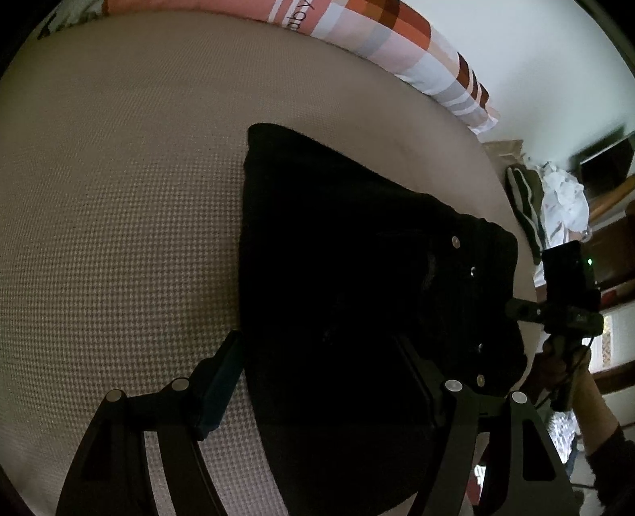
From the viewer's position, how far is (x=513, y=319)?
0.569 ft

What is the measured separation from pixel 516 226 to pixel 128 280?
0.695 meters

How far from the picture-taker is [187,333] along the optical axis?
0.103 metres

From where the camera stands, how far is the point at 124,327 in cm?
8.8

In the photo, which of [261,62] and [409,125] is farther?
[409,125]

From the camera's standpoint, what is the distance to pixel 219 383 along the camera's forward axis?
0.245 ft

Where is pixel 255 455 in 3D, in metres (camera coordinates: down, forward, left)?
(0.101, 0.094, 0.032)

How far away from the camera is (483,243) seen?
18.6cm

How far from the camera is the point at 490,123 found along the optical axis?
1.607ft

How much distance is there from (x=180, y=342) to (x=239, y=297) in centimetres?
3.8

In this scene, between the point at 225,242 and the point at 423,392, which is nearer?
the point at 423,392

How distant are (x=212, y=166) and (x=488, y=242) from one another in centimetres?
23.3

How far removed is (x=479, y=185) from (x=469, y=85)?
251 mm

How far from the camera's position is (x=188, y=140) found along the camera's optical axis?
0.443ft

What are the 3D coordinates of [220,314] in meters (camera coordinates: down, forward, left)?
(0.028, 0.114, 0.049)

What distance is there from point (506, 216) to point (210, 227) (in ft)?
1.845

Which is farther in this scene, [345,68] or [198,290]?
[345,68]

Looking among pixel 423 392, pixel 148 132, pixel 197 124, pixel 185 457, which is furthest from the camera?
pixel 197 124

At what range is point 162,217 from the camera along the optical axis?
4.49 inches

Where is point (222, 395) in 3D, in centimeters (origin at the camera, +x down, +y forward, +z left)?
(5.0, 7.6, 3.5)

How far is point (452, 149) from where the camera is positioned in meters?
0.366

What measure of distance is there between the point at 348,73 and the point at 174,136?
0.277 metres

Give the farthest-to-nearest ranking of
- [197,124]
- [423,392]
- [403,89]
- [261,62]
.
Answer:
1. [403,89]
2. [261,62]
3. [197,124]
4. [423,392]
